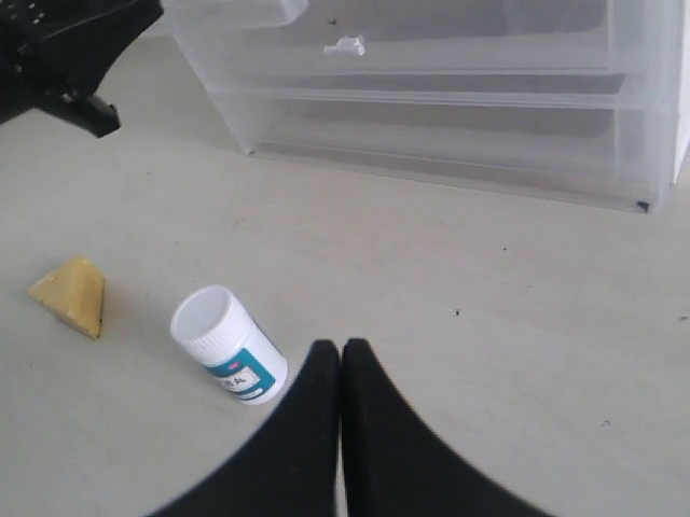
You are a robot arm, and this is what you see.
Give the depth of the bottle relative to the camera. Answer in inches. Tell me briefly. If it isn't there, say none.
It's about 10.2 in away.
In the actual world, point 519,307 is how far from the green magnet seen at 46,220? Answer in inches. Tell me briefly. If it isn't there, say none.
none
